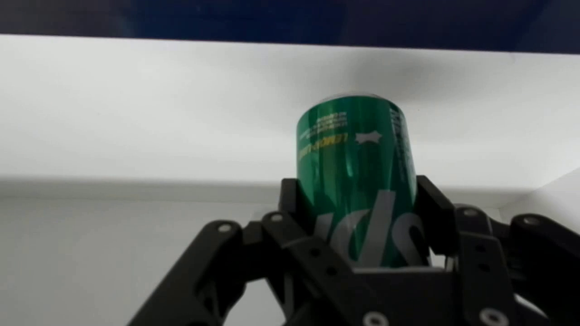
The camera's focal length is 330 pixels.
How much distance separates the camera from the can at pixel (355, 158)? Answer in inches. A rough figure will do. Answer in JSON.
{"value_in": 5}

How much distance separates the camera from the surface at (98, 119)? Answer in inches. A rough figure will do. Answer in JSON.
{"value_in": 12}

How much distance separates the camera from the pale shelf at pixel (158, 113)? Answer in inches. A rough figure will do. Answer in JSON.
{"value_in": 12}

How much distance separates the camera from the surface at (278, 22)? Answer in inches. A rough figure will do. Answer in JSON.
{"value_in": 9}

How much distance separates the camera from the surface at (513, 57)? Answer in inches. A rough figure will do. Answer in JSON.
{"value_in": 9}

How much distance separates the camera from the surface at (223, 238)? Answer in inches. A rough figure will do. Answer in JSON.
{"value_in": 4}

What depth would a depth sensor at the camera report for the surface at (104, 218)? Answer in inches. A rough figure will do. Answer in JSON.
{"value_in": 19}

